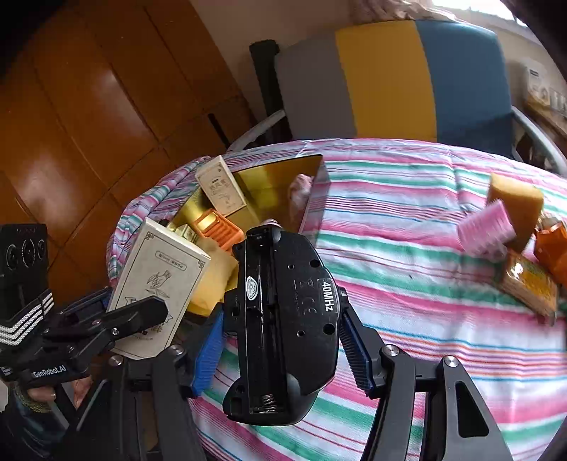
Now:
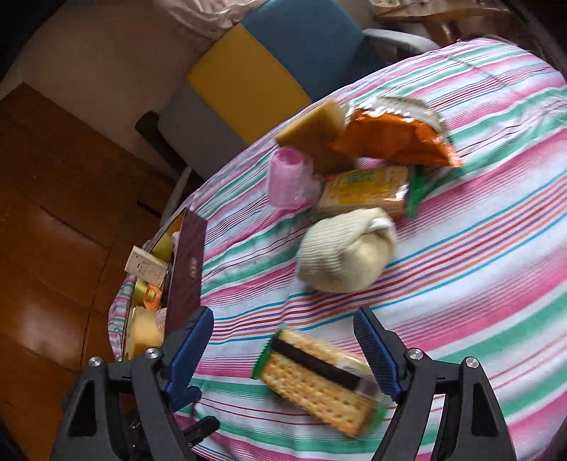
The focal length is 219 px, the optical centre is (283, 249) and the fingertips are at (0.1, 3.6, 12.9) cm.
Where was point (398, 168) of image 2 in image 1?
[555, 282]
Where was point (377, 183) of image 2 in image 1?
[544, 284]
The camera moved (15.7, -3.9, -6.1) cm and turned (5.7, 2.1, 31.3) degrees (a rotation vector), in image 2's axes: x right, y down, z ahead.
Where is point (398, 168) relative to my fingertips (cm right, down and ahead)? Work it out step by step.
Same point in image 1: (555, 282)
Lens distortion: too large to triangulate
Depth: about 16.0 cm
Right of the camera: about 10.0 cm
Down from the camera: about -6.9 cm
From the fingertips = (right, down, depth) - fingertips = (10.0, -6.9, 16.0) - (0.1, 3.6, 12.9) = (9.9, -10.5, 3.1) cm
Between the fingers? no
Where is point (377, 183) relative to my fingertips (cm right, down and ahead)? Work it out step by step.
Same point in image 1: (544, 284)
Lens distortion: too large to triangulate
Depth: about 16.8 cm
Right of the camera: about 8.1 cm
Down from the camera: about -5.6 cm
From the fingertips = (right, down, depth) - fingertips = (8.1, -5.6, 16.8) - (0.1, 3.6, 12.9) = (8.0, -9.2, 3.9) cm
Between the fingers? no
